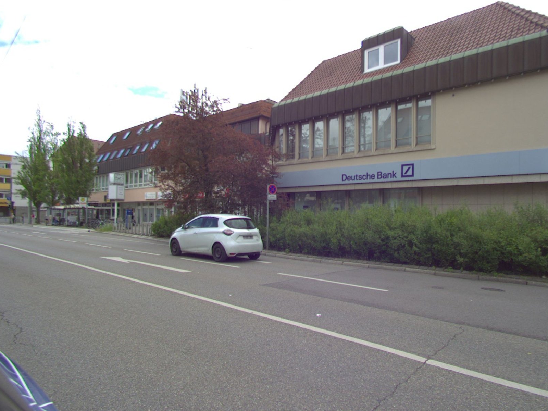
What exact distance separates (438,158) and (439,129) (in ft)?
4.14

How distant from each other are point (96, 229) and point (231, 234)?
96.7 ft

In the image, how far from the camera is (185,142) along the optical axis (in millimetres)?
19097

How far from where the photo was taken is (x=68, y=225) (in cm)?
4499

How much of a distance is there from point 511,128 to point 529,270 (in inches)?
288

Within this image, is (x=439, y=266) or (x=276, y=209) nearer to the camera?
(x=439, y=266)

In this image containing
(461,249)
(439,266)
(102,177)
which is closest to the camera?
(461,249)

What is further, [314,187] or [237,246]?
[314,187]

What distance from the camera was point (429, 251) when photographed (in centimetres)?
953

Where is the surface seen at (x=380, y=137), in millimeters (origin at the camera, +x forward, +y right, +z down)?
(17332, 5491, -3382)

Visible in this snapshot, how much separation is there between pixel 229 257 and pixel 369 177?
9.45 meters

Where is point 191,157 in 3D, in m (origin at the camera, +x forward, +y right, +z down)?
(19.26, -4.53, -2.63)

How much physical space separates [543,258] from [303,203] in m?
14.7

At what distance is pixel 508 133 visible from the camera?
13117 millimetres

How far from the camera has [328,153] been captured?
63.9ft

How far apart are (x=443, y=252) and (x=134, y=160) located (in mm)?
40574

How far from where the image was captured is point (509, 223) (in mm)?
8817

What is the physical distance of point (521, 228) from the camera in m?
8.55

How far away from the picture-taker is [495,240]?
26.6 feet

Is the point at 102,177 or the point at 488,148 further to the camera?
the point at 102,177

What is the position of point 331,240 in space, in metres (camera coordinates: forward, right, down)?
(11.66, 2.00, 1.18)

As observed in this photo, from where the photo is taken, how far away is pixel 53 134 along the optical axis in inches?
1981

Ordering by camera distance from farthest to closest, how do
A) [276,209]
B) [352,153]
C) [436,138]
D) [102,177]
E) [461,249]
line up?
[102,177] > [352,153] > [276,209] > [436,138] > [461,249]
